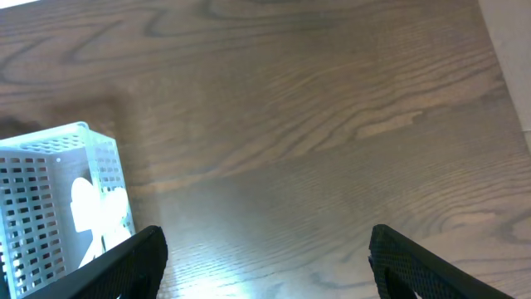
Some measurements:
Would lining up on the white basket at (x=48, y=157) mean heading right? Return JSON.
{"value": false}

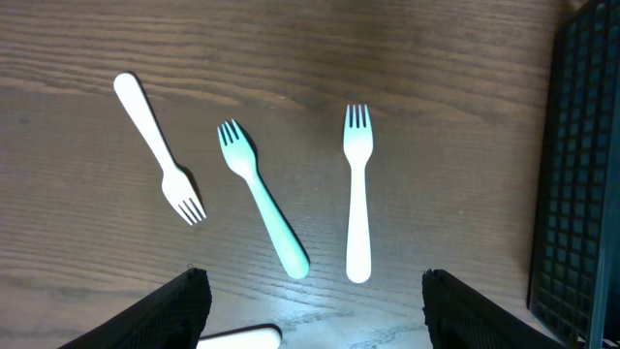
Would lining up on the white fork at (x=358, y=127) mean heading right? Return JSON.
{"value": true}

